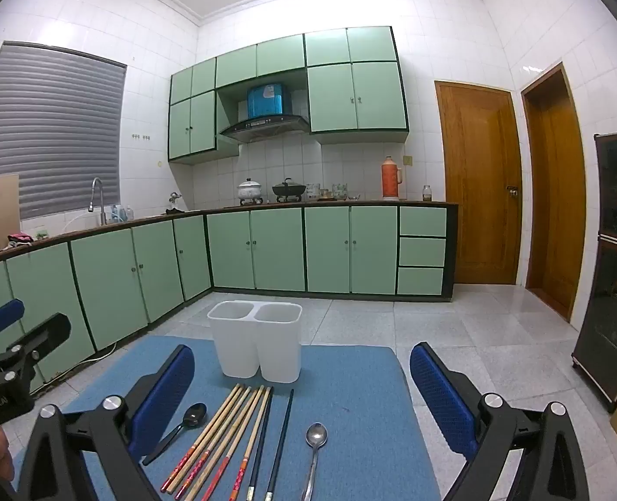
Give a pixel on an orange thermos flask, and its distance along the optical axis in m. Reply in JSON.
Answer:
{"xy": [390, 177], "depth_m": 1.940}

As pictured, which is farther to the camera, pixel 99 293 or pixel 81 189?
pixel 81 189

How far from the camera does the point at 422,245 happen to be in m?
1.91

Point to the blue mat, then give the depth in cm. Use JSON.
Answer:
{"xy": [359, 408], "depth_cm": 34.3}

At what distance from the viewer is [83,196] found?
1.51 m

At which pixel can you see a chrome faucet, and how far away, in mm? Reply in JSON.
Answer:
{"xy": [103, 215], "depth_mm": 1615}

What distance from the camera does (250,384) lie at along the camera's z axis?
40.6cm

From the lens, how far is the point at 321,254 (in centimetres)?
213.3

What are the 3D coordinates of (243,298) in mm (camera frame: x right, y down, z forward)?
(-573, 417, 2266)

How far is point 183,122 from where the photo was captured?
2.33m

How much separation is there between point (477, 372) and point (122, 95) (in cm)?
334.5

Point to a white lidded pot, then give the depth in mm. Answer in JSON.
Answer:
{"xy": [250, 188], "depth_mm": 2409}

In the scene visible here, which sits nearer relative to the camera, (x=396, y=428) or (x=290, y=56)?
(x=396, y=428)

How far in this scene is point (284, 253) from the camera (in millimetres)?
2217

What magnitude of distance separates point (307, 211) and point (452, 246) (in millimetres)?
1164

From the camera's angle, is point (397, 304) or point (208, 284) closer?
point (397, 304)

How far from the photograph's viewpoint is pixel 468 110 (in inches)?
80.67

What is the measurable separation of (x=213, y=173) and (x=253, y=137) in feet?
2.25

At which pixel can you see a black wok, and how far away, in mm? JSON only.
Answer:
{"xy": [288, 188], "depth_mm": 2313}

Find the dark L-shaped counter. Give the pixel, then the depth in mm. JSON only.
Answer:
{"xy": [328, 207], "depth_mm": 2042}

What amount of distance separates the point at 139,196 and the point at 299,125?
63.75 inches

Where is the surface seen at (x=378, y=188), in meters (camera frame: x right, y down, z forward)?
(0.666, -0.598, 2.438)

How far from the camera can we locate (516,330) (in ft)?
4.45
